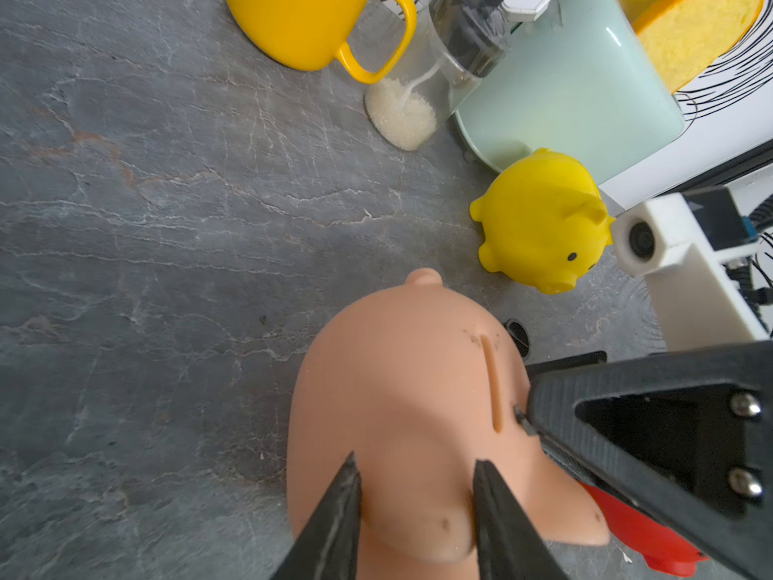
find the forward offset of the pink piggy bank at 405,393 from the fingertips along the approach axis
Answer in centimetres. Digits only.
1.9
